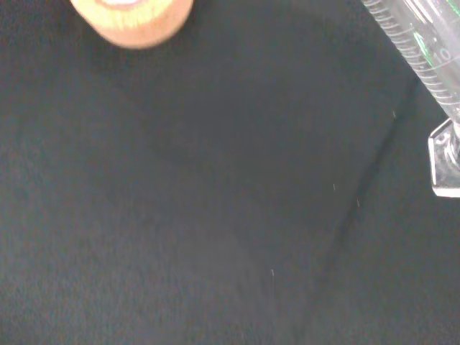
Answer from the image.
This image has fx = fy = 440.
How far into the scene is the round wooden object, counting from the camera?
It's roughly 0.287 m from the lens.
